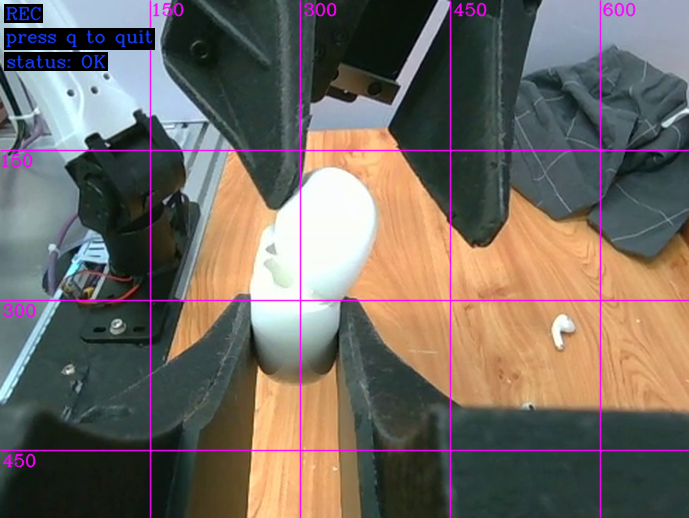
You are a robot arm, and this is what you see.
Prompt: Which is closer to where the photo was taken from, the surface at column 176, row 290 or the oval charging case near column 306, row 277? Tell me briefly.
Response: Looks like the oval charging case near column 306, row 277.

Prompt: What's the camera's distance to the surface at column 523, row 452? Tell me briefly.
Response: Maybe 33 millimeters.

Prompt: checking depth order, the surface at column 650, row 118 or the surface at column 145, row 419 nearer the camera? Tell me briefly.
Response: Going with the surface at column 145, row 419.

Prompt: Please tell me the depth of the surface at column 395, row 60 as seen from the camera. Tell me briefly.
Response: 204 millimeters or so.

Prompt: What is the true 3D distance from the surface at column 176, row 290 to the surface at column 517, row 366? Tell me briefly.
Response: It comes to 308 millimeters.

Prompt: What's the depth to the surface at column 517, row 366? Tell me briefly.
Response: Its depth is about 442 millimeters.

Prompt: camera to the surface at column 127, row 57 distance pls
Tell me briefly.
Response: Approximately 714 millimeters.

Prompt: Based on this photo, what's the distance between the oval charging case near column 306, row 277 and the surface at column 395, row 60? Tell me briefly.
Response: approx 120 millimeters

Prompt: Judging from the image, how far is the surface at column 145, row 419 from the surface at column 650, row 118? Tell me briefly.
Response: It comes to 653 millimeters.

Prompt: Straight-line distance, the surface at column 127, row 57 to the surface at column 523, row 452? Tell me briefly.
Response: Looks like 796 millimeters.

